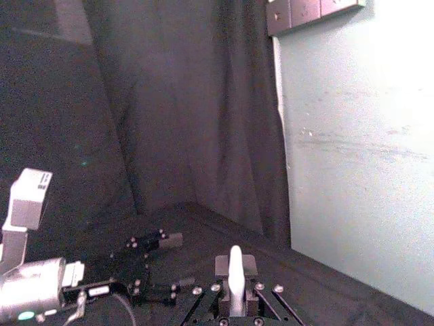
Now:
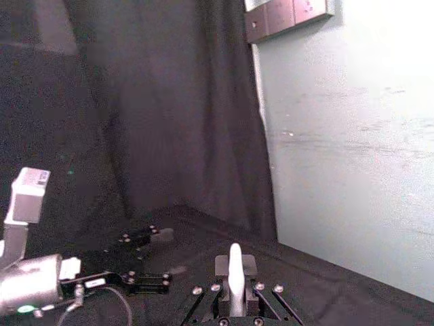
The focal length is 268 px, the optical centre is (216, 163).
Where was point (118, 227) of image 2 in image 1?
[128, 223]
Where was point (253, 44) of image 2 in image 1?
[275, 37]
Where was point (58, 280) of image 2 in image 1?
[60, 286]
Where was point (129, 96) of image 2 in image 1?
[143, 89]
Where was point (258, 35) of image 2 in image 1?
[280, 28]
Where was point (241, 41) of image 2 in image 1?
[261, 34]
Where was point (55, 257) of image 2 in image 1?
[58, 261]
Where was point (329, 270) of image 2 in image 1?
[348, 285]
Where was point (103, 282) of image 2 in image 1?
[107, 290]
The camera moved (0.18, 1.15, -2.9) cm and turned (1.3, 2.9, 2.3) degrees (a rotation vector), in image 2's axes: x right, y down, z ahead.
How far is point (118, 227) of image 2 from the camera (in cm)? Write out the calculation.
Match in image 1: (128, 223)
Lens distortion: small
With the camera's turn undone = (128, 223) rotated by (-1.3, -2.9, -2.3) degrees = (115, 234)
Shift in y = 234 - 227 = 7 px, too small to triangulate
Depth: about 77.2 cm
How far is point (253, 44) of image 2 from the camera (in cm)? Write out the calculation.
Match in image 1: (275, 37)
Lens distortion: small
With the camera's turn undone = (275, 37) rotated by (-1.3, -2.9, -2.3) degrees = (256, 44)
Shift in x = 256 - 253 = 3 px, too small to triangulate
Depth: about 84.9 cm
